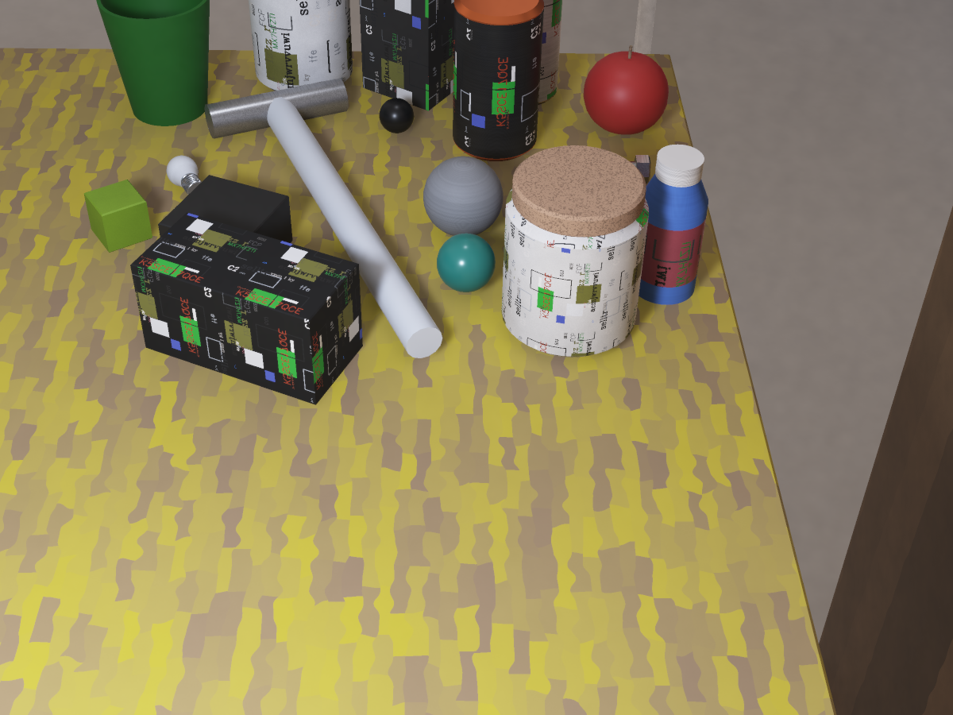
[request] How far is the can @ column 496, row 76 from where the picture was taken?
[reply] Approximately 98.8cm
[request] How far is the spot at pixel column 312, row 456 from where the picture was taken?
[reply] Approximately 79.8cm
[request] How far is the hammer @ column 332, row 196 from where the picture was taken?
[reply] Approximately 95.8cm
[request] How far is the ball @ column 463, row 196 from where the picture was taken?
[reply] Approximately 92.6cm
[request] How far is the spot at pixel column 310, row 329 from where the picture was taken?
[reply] Approximately 79.1cm
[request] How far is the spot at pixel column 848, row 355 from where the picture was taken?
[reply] Approximately 225.5cm
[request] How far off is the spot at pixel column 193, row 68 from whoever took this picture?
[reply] Approximately 104.4cm
